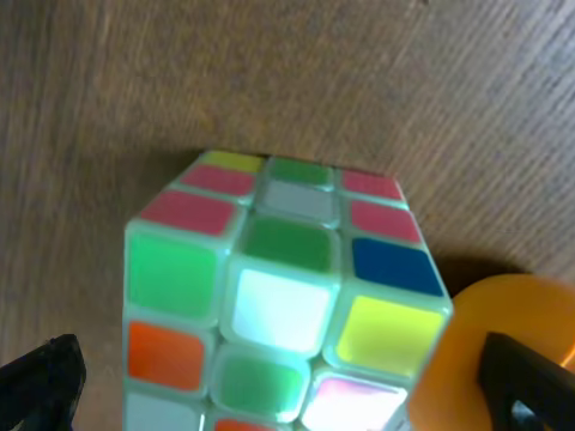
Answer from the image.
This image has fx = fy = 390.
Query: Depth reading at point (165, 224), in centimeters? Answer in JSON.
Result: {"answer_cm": 6.4}
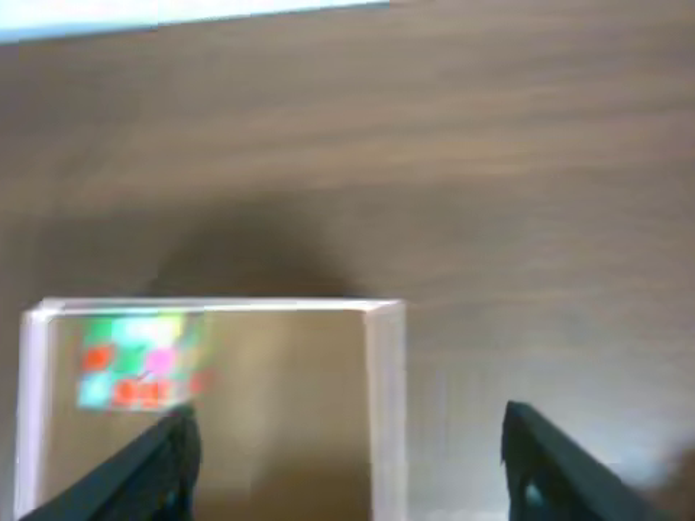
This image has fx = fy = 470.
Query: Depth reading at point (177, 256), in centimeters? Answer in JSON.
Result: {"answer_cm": 35.4}
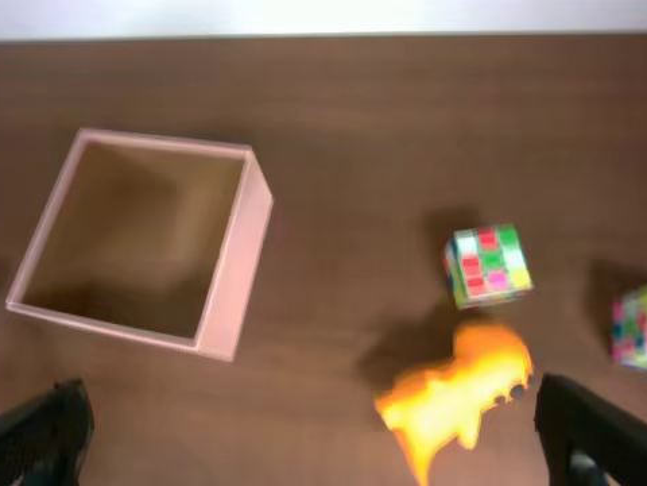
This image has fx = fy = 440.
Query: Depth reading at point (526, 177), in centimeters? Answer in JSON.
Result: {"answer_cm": 48.8}
